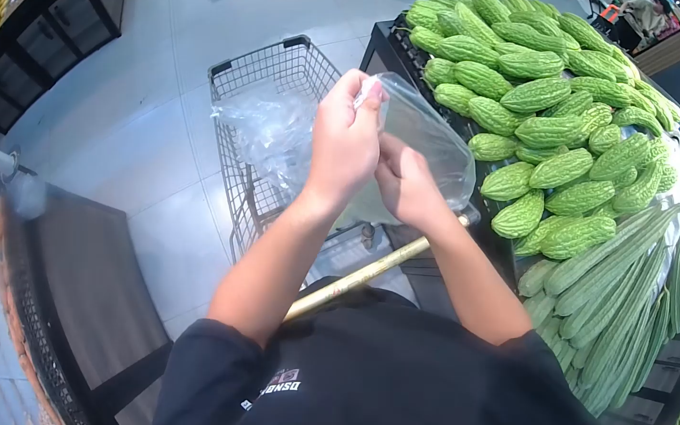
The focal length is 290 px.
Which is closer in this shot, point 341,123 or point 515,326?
point 341,123

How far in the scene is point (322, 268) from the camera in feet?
4.494

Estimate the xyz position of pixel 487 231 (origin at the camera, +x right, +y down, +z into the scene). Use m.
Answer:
(0.380, 0.045, 0.693)

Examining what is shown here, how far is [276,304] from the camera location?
310mm

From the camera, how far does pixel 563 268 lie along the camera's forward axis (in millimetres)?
499

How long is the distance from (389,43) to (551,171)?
0.548 meters

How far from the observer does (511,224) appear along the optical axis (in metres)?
0.538

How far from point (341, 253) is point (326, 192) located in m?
1.140

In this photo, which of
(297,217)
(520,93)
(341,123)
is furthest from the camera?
(520,93)

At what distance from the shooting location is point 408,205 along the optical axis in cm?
30.4

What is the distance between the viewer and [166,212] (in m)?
1.278

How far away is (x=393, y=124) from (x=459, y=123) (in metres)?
0.383

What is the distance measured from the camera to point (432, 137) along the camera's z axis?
1.034ft

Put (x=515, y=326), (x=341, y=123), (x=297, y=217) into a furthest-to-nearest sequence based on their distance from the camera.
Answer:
(x=515, y=326)
(x=297, y=217)
(x=341, y=123)

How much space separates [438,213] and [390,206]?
5.4 cm

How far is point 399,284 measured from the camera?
4.569 feet

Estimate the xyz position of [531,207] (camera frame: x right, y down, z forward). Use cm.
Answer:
(41.7, -1.8, 54.5)

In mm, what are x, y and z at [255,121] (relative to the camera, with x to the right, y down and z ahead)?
(-242, -259, 784)

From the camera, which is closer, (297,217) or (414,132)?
(297,217)

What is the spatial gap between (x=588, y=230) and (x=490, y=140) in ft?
1.020

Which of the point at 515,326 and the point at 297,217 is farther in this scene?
the point at 515,326

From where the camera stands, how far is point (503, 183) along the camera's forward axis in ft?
1.755

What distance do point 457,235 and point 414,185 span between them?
74mm
